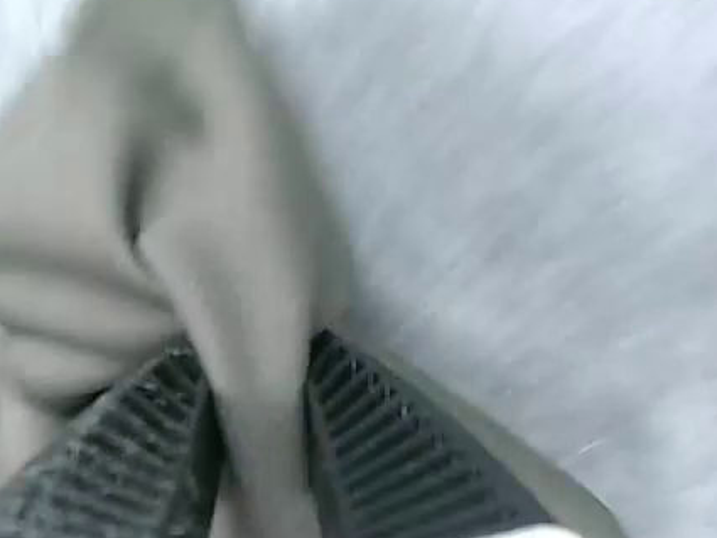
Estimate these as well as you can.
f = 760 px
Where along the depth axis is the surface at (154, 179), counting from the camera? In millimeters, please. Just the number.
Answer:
137
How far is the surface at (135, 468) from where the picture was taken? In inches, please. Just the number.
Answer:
3.8
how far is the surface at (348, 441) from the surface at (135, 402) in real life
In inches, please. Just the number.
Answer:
1.2
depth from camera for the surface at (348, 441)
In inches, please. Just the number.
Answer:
4.0
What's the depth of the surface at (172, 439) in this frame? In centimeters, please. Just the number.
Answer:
10.2
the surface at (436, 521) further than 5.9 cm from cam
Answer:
Yes.
